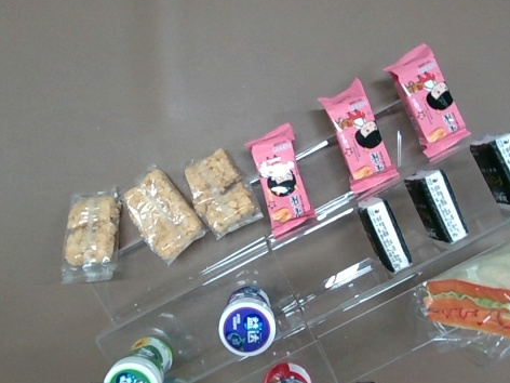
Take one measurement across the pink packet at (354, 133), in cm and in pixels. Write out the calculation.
True size ~ 11.8 cm
Endpoints: (339, 94), (376, 186)
Apparent size = sqrt((376 - 339)**2 + (186 - 94)**2) = 99 px
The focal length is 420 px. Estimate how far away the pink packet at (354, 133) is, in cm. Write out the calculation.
Depth = focal length * true size / apparent size = 420 * 11.8 / 99 = 50.1 cm
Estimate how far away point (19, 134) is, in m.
0.549
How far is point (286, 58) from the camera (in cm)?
53.9
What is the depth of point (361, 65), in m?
0.540
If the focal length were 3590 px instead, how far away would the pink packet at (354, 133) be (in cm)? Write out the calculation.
Depth = focal length * true size / apparent size = 3590 * 11.8 / 99 = 427.9 cm
